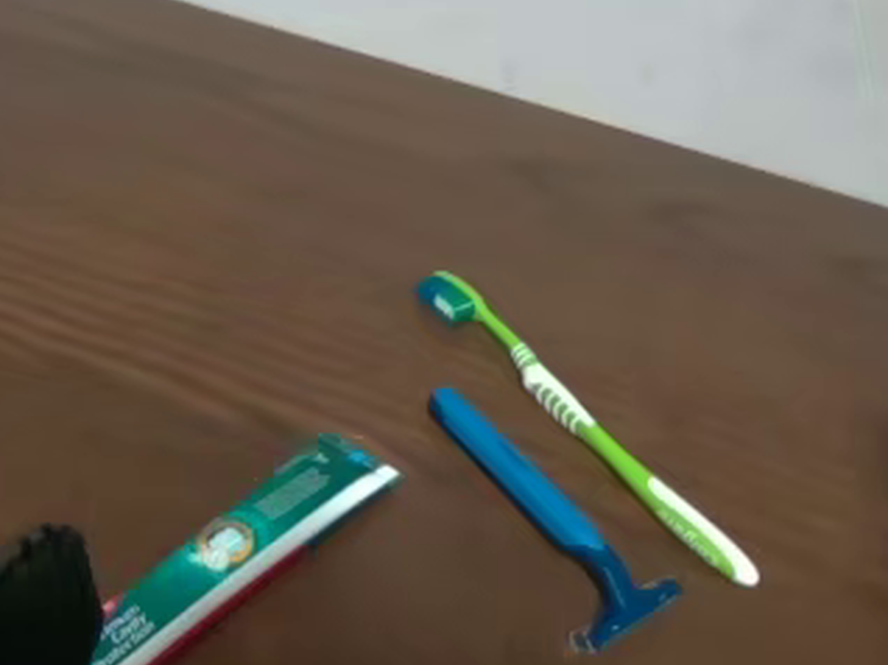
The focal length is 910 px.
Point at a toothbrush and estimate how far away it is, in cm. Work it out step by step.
Location: (579, 426)
Endpoints: (429, 277), (757, 580)
Size in the image = √((757 - 429)² + (580 - 277)²) = 447 px
True size ≈ 18.2 cm
Depth = focal length × true size / size in the image = 910 × 18.2 / 447 = 37.1 cm
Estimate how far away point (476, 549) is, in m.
0.302
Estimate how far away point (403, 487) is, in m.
0.317
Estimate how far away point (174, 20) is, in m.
0.593
